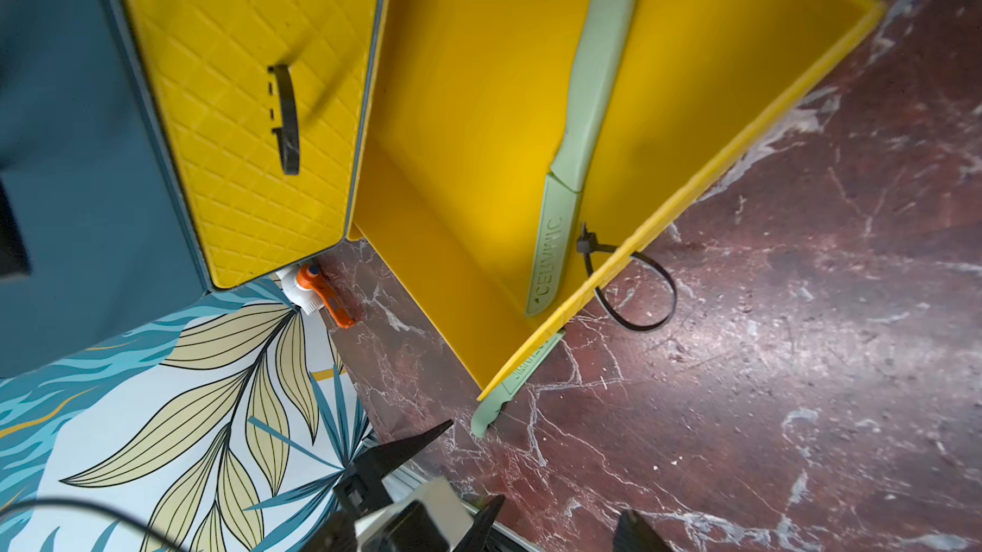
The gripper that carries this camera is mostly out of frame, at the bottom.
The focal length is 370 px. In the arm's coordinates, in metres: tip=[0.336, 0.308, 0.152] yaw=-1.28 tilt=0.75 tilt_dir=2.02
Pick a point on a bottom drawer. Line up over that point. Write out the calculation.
Bottom drawer: at (464, 270)
Going straight down, the gripper lands at: (677, 310)
Gap right in the picture ≈ -0.123 m
Gap up in the picture ≈ -0.011 m, ignoring height (the point only appears above the landing spot because of the viewpoint)
Picture right, in the arm's axes = (cos(yaw), sin(yaw)) = (cos(-1.28), sin(-1.28)) = (0.287, -0.958)
Picture up, in the arm's axes = (-sin(yaw), cos(yaw)) = (0.958, 0.287)
Move = gap right · picture right + gap up · picture up = -0.123 · (0.287, -0.958) + (-0.011) · (0.958, 0.287) = (-0.046, 0.115) m
Target = tip + move = (0.336, 0.308) + (-0.046, 0.115) = (0.290, 0.423) m
Distance to move = √((-0.046)² + 0.115²) = 0.124 m
Lined up before the move (within 0.02 m)? 0.124 ≥ 0.02, so no
